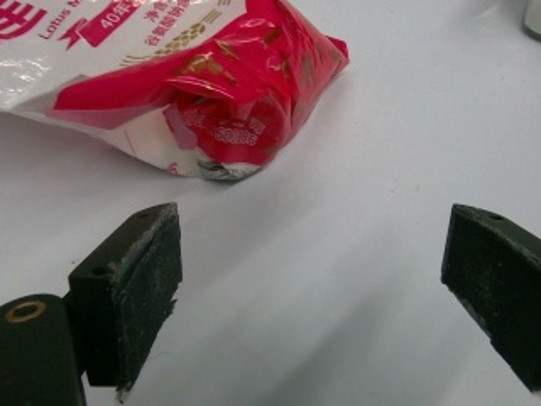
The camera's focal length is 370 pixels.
[request] The surface at (x=207, y=266) or the surface at (x=115, y=97): which one is farther away from the camera?
[reply] the surface at (x=207, y=266)
[request] I want the depth gap: how far behind the surface at (x=244, y=373) is the surface at (x=369, y=107)?
[reply] roughly 7.9 cm
[request] Which sits in front relative to the camera, the surface at (x=540, y=76) or the surface at (x=134, y=92)?
[reply] the surface at (x=134, y=92)
[request] depth from camera for the surface at (x=227, y=43)
[reply] roughly 12.9 cm
